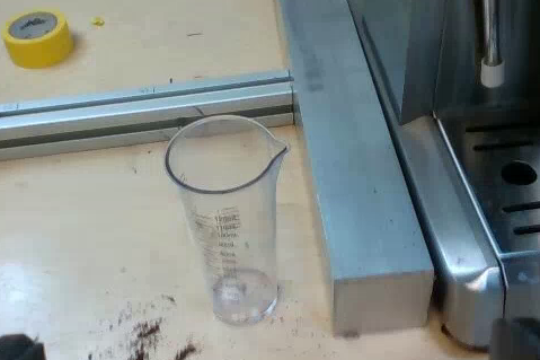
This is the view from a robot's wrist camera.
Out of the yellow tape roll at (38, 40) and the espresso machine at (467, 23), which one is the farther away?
yellow tape roll
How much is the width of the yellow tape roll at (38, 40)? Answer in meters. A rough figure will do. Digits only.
0.05
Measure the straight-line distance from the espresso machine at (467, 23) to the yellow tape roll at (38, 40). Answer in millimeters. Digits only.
369
